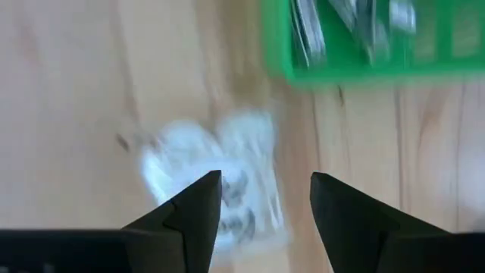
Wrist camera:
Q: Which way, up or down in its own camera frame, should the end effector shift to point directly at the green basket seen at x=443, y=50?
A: up
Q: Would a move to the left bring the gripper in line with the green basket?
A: nope
